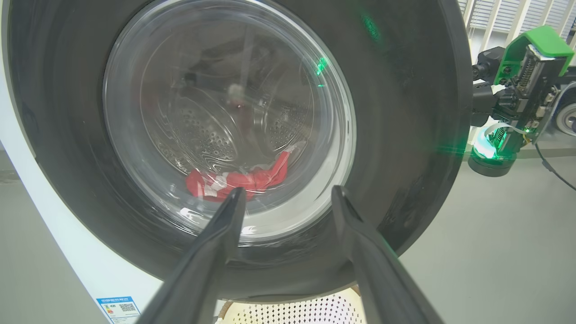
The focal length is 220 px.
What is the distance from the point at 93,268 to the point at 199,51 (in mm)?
402

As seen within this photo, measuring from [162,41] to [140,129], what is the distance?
0.13 metres

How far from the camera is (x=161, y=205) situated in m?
0.33

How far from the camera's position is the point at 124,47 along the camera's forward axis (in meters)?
0.25

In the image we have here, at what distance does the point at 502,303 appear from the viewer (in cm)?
51.1

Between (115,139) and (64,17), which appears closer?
(64,17)

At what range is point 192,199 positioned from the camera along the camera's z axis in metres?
0.35

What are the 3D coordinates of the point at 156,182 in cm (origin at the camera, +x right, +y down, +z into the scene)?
(-19.9, 4.0, 33.0)

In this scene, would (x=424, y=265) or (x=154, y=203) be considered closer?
(x=154, y=203)

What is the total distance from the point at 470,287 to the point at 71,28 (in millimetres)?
905

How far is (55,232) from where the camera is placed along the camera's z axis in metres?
0.32

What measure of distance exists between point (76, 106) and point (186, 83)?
0.422ft

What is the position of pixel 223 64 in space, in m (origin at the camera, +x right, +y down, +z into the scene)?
(-0.088, -0.127, 0.299)

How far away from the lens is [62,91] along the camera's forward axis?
0.743 ft

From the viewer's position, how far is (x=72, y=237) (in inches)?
12.76

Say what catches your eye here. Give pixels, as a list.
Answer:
- clothes (243, 180)

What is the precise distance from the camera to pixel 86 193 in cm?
27.4

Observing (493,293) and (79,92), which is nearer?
(79,92)
